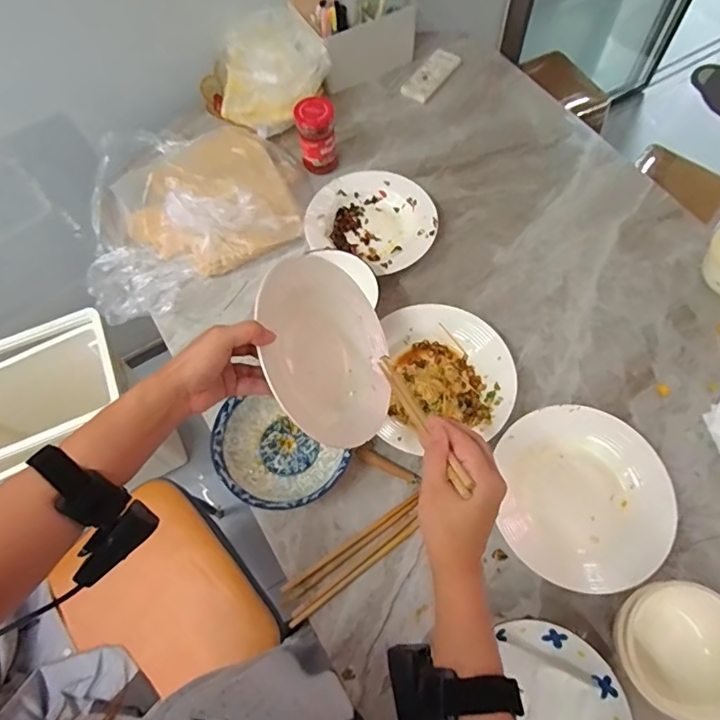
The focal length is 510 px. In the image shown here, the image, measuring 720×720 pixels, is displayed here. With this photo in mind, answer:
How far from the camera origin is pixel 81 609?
0.91 meters

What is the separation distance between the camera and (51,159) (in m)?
1.08

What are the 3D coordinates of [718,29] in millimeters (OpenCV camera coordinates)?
(1435, -1323, 1969)

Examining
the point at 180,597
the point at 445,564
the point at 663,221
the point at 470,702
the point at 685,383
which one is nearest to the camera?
the point at 470,702

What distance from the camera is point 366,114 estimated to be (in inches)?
37.83

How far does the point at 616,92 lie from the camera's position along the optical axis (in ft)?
6.14

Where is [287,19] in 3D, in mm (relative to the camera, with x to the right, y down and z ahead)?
(-129, -607, 889)

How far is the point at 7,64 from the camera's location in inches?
34.62

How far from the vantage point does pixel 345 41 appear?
908 millimetres

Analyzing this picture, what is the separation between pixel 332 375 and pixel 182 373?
0.18 metres

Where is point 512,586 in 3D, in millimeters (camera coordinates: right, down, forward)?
(187, 277, 620)

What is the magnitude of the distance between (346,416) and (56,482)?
275mm

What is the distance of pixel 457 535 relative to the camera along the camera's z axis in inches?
15.88

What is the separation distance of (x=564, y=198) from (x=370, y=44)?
1.526 ft

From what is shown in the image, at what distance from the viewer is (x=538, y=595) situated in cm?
61.3

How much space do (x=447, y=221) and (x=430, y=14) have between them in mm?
665

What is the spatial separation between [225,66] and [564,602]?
1.03 meters

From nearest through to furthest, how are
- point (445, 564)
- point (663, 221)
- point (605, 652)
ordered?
point (445, 564) < point (605, 652) < point (663, 221)

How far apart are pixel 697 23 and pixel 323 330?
239.9cm

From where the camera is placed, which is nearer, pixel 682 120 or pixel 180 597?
pixel 180 597

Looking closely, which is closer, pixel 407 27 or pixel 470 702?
pixel 470 702

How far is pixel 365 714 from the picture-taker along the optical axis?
57.3cm

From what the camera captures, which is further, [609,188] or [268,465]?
[609,188]
